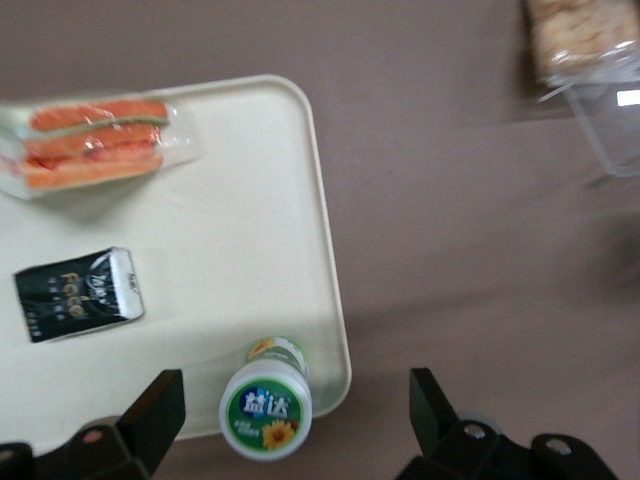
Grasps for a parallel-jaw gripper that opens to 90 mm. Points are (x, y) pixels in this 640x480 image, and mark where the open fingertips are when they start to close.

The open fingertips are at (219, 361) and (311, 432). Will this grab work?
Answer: Yes

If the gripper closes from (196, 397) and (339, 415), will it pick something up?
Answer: Yes

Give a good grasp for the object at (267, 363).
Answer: [[211, 379], [328, 407]]

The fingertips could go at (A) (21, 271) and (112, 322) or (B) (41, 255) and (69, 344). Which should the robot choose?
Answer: B

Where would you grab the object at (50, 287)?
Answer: [[97, 241], [108, 335]]

